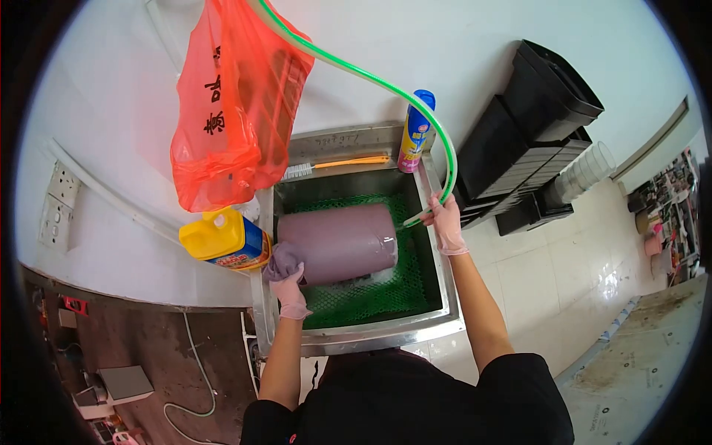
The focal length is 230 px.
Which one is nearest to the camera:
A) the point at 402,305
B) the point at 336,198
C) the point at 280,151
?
the point at 280,151

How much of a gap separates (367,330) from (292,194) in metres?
0.495

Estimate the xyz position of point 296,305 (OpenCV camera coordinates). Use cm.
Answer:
(-14.7, 19.1, 44.3)

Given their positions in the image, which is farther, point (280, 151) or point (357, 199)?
point (357, 199)

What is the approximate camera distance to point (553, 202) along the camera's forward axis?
95.4 centimetres

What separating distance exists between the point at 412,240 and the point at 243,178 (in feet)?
2.182

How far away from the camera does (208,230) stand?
1.219ft

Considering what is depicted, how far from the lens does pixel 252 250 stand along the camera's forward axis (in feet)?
1.524

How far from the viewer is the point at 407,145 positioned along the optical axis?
59.5 cm

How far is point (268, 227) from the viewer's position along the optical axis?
62.7 cm

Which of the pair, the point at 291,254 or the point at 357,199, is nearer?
the point at 291,254

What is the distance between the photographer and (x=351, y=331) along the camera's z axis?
55.0 cm

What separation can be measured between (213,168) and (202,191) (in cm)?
6.0

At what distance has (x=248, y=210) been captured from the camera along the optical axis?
0.585 meters

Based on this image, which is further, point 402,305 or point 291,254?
point 402,305

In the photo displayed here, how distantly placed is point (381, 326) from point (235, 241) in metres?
0.412

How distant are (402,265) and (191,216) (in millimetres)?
688

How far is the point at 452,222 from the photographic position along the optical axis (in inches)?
17.35

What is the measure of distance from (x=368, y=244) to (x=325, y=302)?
1.097 ft

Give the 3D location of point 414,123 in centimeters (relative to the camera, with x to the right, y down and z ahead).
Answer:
(11.8, -22.4, 52.2)

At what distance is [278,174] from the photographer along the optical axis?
0.394m

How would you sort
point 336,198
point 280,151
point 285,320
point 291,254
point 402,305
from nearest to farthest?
point 280,151 < point 285,320 < point 291,254 < point 402,305 < point 336,198

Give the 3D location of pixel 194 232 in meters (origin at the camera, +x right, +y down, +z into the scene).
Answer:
(-0.345, 0.035, 0.366)
